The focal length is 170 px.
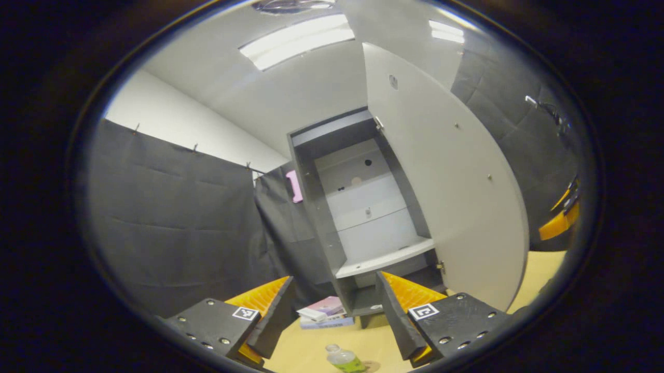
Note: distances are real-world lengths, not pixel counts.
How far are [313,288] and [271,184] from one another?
1.12 metres

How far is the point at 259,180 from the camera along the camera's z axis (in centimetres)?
158.6

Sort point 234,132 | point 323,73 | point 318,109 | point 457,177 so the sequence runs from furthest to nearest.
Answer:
point 318,109
point 234,132
point 323,73
point 457,177

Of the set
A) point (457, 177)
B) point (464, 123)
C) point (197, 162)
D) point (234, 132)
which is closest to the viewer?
point (464, 123)

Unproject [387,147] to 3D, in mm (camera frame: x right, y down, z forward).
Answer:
(254, -210, 702)

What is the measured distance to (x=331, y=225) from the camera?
0.76 meters

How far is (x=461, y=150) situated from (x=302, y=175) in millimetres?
568

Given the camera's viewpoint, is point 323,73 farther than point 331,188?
Yes

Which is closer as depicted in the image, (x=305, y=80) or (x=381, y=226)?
(x=381, y=226)

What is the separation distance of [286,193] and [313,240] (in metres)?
0.53

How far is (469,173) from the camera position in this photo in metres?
0.22

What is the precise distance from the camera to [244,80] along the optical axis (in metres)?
1.54

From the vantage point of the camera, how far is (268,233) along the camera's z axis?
1.30 meters

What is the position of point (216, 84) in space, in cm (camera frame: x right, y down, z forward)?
(-159.3, -163.6, 139.6)

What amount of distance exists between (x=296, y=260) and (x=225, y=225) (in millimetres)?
630

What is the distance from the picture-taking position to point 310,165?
0.89 m

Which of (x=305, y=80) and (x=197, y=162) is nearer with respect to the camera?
(x=197, y=162)

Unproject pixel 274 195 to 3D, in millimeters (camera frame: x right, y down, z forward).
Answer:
(-531, 72, 1464)

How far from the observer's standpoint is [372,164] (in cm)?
90.7

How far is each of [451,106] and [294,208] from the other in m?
1.32

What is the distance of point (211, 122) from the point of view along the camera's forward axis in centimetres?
171.5

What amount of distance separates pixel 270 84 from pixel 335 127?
1926 mm

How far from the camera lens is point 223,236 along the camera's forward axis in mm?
973
